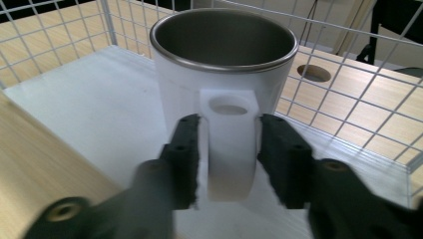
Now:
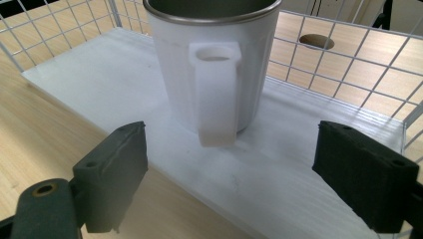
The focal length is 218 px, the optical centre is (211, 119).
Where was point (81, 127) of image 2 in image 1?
[66, 156]
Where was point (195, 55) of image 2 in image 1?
[207, 104]
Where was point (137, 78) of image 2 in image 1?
[131, 103]
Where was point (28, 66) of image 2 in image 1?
[11, 82]
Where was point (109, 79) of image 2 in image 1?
[101, 102]
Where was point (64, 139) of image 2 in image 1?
[45, 170]
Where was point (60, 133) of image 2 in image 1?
[41, 163]
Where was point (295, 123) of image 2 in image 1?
hidden
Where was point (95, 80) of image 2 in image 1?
[85, 103]
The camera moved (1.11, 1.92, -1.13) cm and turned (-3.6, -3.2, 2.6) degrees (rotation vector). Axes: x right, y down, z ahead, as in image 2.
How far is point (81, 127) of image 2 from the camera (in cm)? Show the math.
Match in image 1: (66, 156)
Lens distortion: small
With the camera's turn undone = (66, 156) rotated by (3.6, 3.2, -2.6) degrees = (86, 147)
Parallax in y = 147 - 127 = 20 px
Pixels from centre = 147 - 119 = 28 px
Depth = (focal length · move down - pixels from centre · move ahead) / parallax = (218 · 1.92 - 28 · (-1.13)) / 20 = (418.56 - (-31.64)) / 20 = 450.2 / 20 = 22.5 cm
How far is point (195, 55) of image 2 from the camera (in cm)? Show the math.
Match in image 1: (207, 104)
Lens distortion: small
With the camera's turn undone = (207, 104) rotated by (3.6, 3.2, -2.6) degrees = (218, 90)
Parallax in y = 90 - 55 = 35 px
Pixels from centre = 90 - 119 = -29 px
Depth = (focal length · move down - pixels from centre · move ahead) / parallax = (218 · 1.92 - (-29) · (-1.13)) / 35 = (418.56 - 32.77) / 35 = 385.79 / 35 = 11.0 cm
